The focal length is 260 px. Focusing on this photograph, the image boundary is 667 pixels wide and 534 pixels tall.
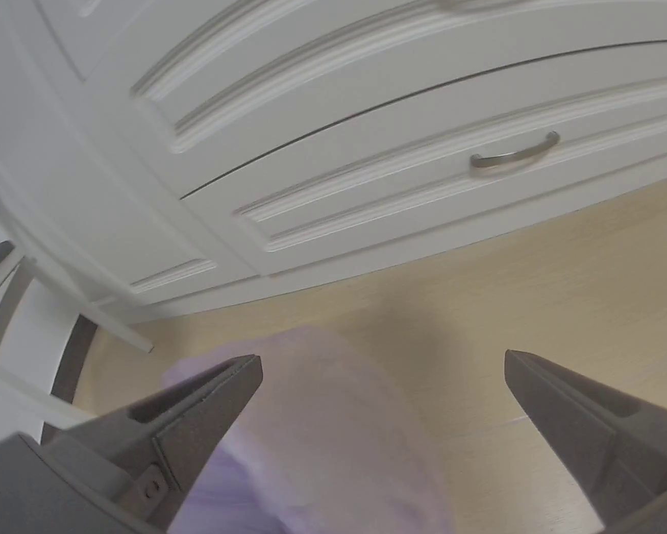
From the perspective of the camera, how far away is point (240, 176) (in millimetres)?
284

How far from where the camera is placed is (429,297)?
0.37 m

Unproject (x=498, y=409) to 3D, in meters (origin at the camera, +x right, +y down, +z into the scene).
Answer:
(0.179, 0.170, 0.251)

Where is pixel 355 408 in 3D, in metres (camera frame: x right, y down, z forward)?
(0.024, 0.190, 0.338)

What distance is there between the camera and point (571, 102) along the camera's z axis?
0.561ft

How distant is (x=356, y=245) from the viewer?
0.37m

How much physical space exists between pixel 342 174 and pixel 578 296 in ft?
1.12

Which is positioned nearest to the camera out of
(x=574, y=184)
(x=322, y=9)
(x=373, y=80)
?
(x=322, y=9)

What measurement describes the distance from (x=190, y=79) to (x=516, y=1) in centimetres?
29.4

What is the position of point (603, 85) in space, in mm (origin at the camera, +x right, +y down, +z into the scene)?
(277, -182, 143)

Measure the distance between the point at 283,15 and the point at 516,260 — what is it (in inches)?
15.84

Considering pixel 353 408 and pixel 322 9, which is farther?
pixel 353 408

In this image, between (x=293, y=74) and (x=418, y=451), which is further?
(x=418, y=451)

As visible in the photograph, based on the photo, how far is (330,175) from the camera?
0.28 metres

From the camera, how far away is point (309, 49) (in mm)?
173

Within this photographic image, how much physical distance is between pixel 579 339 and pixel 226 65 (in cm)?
47.5

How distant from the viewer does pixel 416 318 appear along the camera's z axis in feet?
1.20

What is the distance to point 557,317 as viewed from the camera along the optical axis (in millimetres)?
261

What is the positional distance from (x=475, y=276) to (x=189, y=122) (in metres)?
0.41

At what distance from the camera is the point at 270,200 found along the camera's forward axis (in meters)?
0.31

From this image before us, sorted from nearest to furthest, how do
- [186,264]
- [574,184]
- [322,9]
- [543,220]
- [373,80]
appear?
[322,9] → [373,80] → [574,184] → [543,220] → [186,264]

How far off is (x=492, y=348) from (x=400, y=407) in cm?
13.6

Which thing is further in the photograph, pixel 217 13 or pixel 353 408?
pixel 353 408
